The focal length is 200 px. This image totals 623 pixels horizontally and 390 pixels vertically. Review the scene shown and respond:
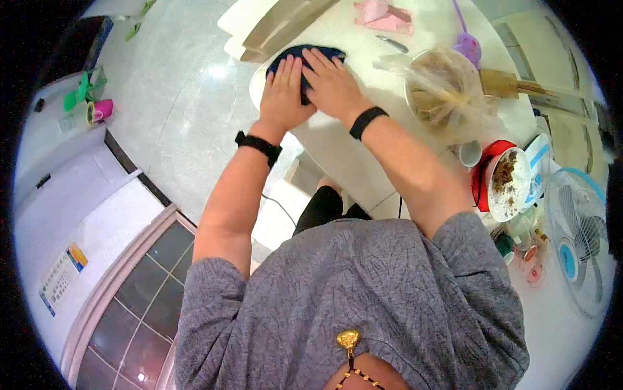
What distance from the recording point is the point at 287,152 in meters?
1.251

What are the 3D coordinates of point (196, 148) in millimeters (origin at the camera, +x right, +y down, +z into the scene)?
(-850, -424, 1164)

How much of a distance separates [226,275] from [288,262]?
0.281 feet

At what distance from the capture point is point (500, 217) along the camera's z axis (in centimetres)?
38.2

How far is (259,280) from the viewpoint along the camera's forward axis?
0.215 m

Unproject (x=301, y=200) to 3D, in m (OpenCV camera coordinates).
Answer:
(-0.064, -0.032, 0.772)

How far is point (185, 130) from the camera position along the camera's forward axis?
111.9 centimetres

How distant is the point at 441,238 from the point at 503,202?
421 millimetres

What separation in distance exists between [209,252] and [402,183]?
0.937 ft

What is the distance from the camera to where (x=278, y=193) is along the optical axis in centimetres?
79.7

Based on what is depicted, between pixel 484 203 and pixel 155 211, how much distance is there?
195.9cm

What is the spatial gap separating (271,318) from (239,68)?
4.286 ft

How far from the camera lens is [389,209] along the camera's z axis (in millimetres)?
498

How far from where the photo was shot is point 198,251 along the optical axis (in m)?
0.239

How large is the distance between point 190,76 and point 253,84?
3.870 feet

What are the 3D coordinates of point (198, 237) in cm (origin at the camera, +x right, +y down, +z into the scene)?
(-17.1, 4.0, 24.7)

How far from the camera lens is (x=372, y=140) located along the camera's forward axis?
30.0 cm

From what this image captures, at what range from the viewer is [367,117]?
295mm
